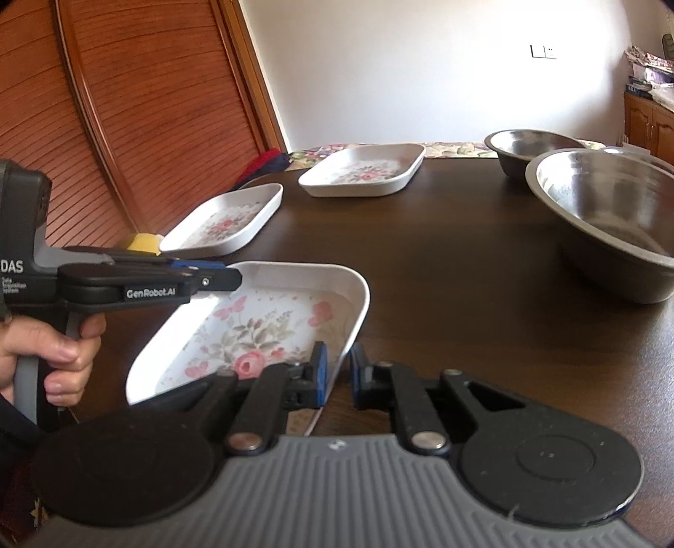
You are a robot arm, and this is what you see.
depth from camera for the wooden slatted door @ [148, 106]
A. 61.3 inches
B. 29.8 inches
B
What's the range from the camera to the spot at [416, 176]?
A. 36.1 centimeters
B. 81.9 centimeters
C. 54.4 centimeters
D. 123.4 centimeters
A
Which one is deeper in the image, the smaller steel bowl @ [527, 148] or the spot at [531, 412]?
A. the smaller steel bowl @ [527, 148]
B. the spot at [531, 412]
A
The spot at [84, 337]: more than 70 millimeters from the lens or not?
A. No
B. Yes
B
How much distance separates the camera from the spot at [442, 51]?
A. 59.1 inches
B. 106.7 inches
A
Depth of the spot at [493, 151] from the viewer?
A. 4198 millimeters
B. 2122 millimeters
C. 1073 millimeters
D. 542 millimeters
C
